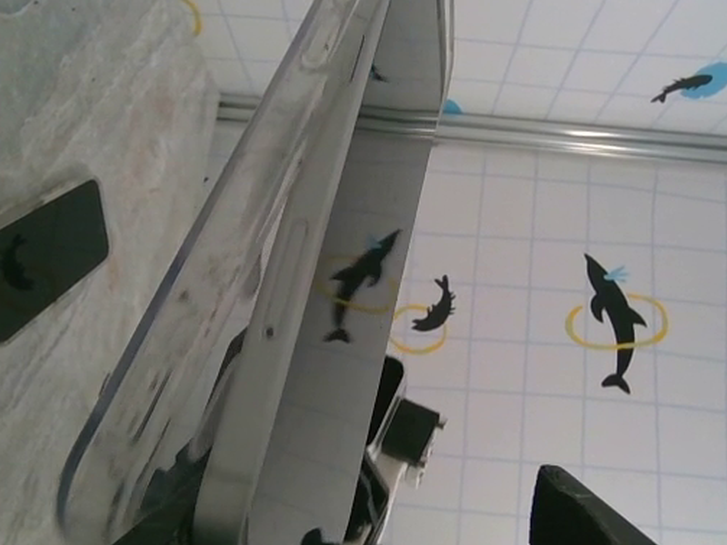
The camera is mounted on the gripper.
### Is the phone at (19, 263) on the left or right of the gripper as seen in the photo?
left

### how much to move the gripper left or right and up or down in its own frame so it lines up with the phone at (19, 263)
0.232 m to the left and 0.072 m down

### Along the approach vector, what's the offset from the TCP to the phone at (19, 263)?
around 0.265 m

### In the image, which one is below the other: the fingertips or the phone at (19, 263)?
the fingertips

